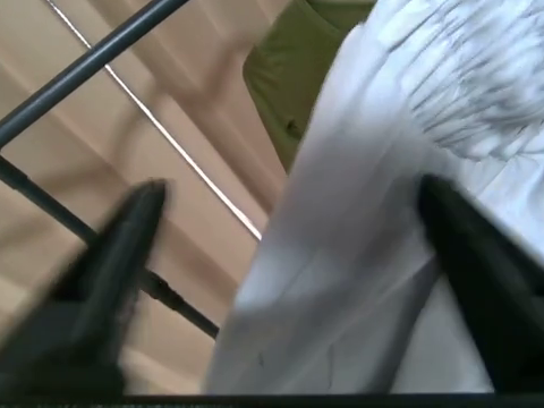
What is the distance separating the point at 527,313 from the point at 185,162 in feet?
2.038

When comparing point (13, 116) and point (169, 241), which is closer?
point (13, 116)

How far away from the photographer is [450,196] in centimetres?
14.8

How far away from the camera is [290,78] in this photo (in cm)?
60.4

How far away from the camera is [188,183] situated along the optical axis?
70.7cm

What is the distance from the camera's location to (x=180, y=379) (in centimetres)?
103.9

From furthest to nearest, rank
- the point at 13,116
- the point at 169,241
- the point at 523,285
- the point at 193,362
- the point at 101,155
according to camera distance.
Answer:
the point at 193,362, the point at 169,241, the point at 101,155, the point at 13,116, the point at 523,285

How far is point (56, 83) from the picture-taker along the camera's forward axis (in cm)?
39.7

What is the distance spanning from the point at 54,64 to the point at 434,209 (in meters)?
0.573

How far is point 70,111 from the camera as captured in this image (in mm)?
591

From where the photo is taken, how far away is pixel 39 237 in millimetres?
683

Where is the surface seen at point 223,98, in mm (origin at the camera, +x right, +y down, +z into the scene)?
(-92, -198, 696)

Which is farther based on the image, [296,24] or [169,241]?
[169,241]

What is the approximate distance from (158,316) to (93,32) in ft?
2.168

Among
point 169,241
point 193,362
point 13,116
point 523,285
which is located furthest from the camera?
point 193,362

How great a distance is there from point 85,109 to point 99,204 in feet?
0.587

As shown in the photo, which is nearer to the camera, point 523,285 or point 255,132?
point 523,285

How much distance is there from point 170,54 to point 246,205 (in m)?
0.313

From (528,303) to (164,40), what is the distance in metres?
0.627

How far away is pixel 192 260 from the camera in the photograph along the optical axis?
0.867 metres

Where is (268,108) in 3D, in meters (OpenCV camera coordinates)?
(-0.009, -0.172, 0.670)

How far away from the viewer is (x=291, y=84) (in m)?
0.611

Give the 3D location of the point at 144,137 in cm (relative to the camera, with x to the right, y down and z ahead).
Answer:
(-21.9, -11.3, 63.2)
